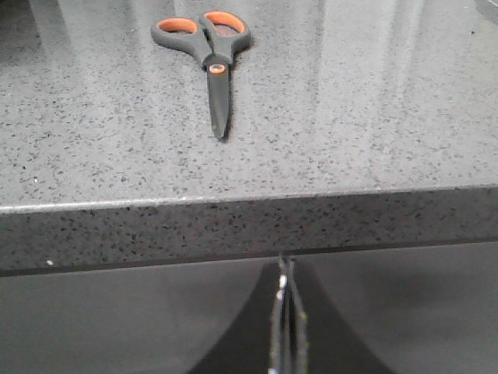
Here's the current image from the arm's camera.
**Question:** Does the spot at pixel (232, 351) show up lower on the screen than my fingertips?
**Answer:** yes

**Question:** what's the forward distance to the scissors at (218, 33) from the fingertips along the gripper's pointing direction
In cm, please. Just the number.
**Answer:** 28

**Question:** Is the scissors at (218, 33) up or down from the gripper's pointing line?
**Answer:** up

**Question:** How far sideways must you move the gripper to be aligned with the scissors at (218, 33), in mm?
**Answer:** left: 54

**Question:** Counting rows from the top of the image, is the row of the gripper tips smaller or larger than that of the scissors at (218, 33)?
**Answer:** larger

